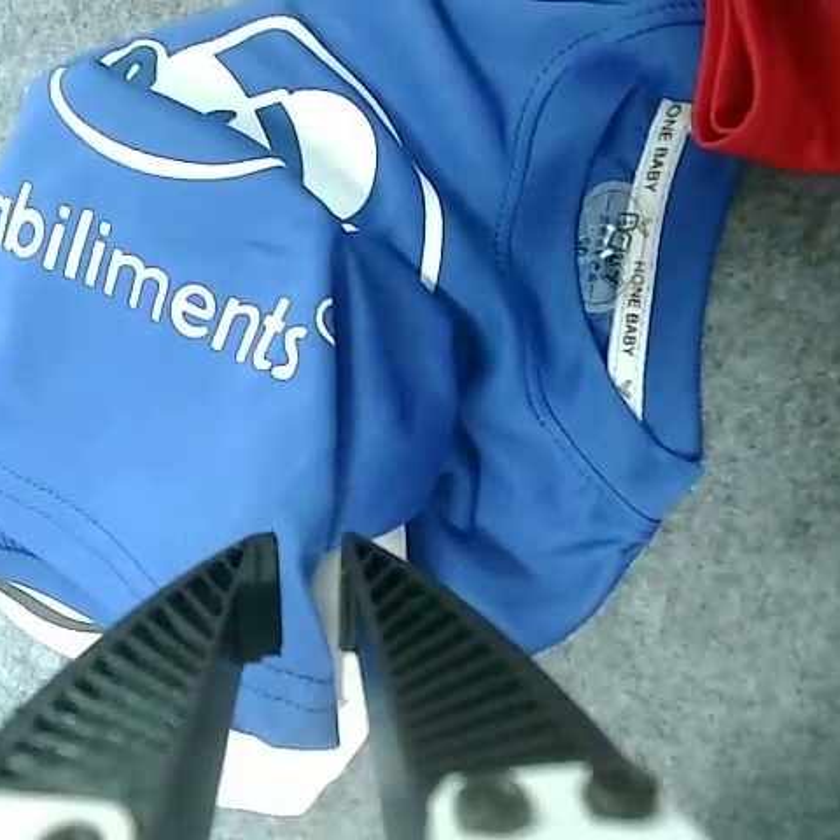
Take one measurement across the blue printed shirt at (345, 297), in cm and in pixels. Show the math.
Real size: about 21.7 cm
Edge pixels: (72, 60), (636, 549)
Apparent size = sqrt((636 - 72)^2 + (549 - 60)^2) = 746 px
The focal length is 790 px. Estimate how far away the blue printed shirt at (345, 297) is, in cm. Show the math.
Depth = focal length * real size / apparent size = 790 * 21.7 / 746 = 23.0 cm
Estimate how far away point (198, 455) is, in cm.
20.1
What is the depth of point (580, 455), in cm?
24.0
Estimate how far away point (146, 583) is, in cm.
19.5
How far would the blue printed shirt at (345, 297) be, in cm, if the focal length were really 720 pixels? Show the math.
Depth = focal length * real size / apparent size = 720 * 21.7 / 746 = 20.9 cm
